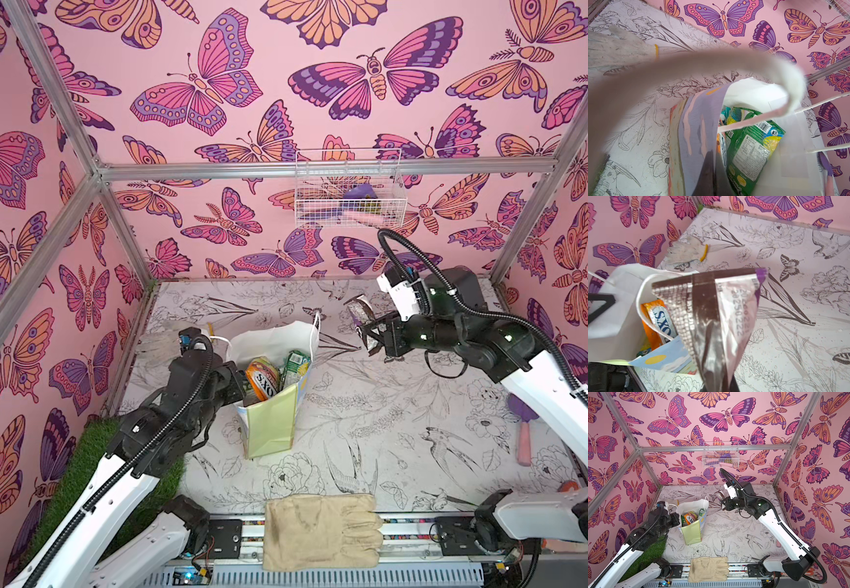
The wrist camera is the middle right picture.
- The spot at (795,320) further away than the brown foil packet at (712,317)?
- yes
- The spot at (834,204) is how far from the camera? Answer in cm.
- 43.2 cm
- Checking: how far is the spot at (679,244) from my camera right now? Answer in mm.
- 695 mm
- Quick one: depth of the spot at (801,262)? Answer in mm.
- 453 mm
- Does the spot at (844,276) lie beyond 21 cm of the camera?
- yes
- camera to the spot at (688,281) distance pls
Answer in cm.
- 7.3 cm
